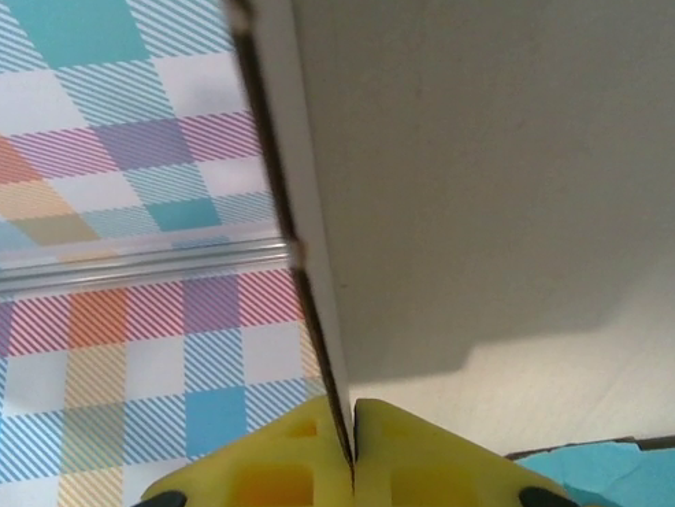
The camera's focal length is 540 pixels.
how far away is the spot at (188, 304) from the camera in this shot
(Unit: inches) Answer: 33 inches, roughly.
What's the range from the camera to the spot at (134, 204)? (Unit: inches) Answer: Around 28 inches.
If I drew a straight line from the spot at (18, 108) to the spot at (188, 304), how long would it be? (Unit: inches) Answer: About 16 inches.
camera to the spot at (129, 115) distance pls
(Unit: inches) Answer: Close to 21 inches.
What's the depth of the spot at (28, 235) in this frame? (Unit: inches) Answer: Roughly 29 inches from the viewpoint.
